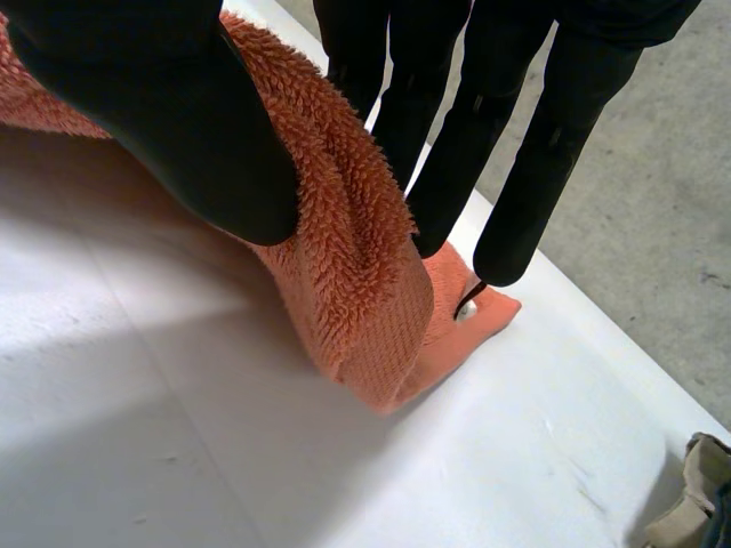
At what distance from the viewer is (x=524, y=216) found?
123 mm

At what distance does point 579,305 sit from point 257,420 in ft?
1.504

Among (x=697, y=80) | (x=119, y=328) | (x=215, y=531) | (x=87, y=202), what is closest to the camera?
(x=215, y=531)

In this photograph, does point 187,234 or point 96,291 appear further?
point 187,234

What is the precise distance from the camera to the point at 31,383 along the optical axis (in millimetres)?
106

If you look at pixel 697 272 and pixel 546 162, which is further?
pixel 697 272

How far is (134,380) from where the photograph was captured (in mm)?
122

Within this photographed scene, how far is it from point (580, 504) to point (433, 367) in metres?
0.092

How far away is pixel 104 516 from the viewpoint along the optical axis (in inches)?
3.76

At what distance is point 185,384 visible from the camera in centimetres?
13.1

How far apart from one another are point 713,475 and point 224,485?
0.267 m

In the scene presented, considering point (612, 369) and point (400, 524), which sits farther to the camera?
point (612, 369)

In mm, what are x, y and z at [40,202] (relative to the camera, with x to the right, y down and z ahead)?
(-106, -22, 148)

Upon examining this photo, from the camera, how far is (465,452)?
0.185m

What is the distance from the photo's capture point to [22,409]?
101 millimetres

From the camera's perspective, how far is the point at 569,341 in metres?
0.374

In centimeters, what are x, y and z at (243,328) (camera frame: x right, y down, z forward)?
(-4.2, 2.1, 16.1)

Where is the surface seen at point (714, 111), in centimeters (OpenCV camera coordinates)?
(37.8, -17.0, 47.7)

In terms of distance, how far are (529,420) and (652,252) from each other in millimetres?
398

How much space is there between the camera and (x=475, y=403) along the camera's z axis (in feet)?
0.710

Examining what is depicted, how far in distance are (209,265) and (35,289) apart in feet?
0.197

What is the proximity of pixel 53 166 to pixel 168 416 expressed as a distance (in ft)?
0.356

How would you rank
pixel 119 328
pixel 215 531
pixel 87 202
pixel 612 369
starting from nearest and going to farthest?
pixel 215 531
pixel 119 328
pixel 87 202
pixel 612 369
